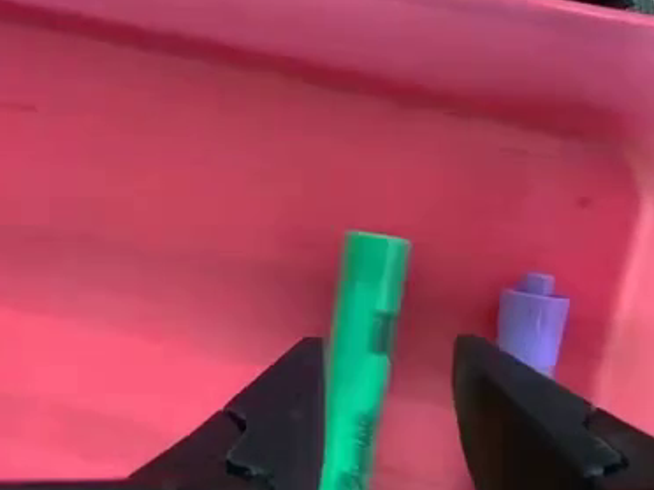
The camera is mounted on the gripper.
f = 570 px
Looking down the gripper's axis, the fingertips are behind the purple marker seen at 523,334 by four centimetres.
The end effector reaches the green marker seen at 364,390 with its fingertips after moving zero centimetres to the left, three centimetres down and four centimetres forward.
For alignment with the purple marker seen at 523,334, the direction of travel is right.
